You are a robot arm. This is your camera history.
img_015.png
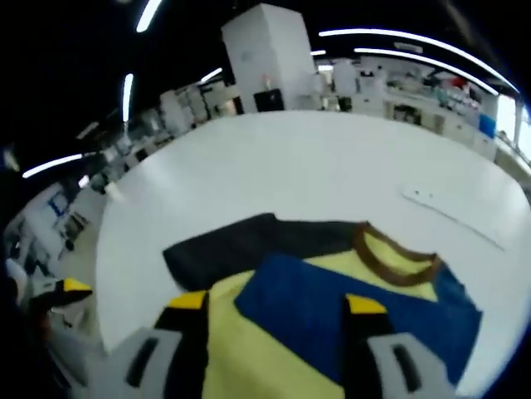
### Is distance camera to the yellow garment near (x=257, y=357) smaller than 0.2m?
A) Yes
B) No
A

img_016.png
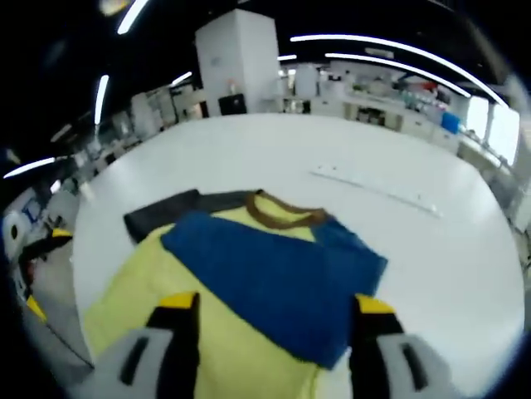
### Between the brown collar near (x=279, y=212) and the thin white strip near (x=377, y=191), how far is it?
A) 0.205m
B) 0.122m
A

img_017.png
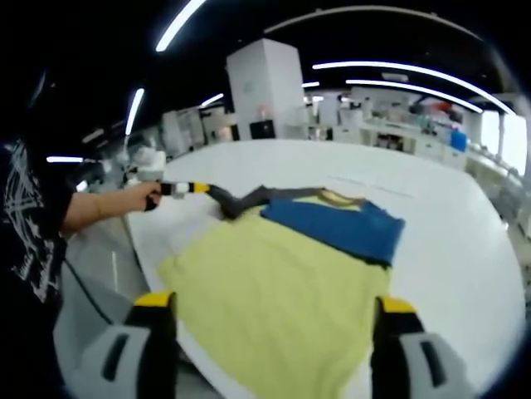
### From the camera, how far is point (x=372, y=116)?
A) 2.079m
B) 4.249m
B

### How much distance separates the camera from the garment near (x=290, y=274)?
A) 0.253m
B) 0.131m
A

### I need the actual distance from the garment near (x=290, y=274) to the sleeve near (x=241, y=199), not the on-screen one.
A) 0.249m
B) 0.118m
A

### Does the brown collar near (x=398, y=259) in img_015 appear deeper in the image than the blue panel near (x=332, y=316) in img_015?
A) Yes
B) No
A

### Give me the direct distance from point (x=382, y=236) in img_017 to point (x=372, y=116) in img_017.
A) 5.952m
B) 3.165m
A

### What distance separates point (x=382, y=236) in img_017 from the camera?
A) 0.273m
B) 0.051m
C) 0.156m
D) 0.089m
A

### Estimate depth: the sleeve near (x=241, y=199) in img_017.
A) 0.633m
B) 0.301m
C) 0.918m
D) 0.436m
D

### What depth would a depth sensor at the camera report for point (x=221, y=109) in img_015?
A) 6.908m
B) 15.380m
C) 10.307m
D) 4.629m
D

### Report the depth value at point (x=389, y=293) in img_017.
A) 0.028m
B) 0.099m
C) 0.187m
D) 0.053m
C

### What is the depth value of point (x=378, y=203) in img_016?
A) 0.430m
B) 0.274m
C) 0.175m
B

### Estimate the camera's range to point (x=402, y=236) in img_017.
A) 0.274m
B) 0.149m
A

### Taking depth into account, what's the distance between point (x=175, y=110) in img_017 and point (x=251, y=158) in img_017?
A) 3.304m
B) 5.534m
B

